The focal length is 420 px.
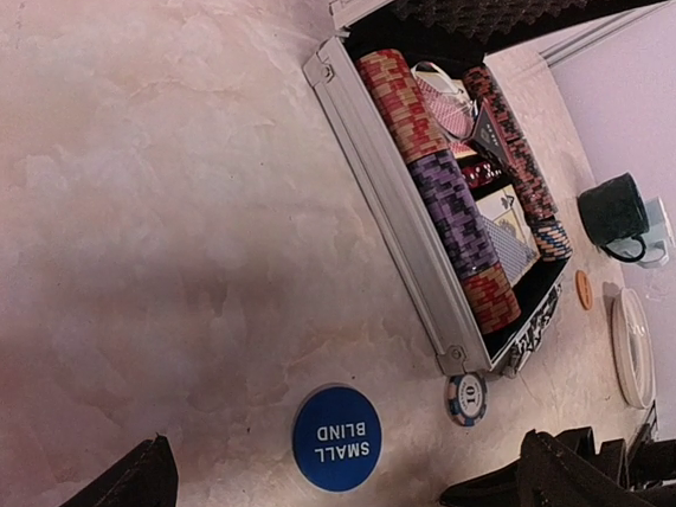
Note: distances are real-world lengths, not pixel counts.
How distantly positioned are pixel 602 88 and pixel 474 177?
652 millimetres

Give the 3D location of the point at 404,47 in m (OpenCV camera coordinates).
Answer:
(0.042, -0.131, 0.243)

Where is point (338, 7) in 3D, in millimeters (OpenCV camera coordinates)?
(0, -136, 205)

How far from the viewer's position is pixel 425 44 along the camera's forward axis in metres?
0.263

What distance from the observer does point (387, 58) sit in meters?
0.221

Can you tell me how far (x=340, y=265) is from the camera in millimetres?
209

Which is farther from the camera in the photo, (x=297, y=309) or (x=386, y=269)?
(x=386, y=269)

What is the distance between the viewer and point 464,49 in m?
0.306

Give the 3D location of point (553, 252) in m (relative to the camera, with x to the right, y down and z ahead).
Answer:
(0.178, -0.001, 0.316)

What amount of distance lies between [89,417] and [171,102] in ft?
0.449

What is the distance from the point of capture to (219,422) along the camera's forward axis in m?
0.147

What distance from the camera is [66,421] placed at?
112 mm

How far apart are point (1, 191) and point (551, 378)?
0.398 meters

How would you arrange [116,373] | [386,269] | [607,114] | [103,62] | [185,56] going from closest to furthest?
1. [116,373]
2. [103,62]
3. [185,56]
4. [386,269]
5. [607,114]

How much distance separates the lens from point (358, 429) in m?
0.182

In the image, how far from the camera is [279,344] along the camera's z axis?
174 mm

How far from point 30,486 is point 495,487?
0.206 meters

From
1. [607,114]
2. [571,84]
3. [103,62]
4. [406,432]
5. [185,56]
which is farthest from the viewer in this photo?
[571,84]

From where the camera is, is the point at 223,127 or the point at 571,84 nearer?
the point at 223,127

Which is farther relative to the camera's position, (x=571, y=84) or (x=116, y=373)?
(x=571, y=84)

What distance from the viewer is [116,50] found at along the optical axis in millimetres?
160

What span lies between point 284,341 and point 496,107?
0.861 ft
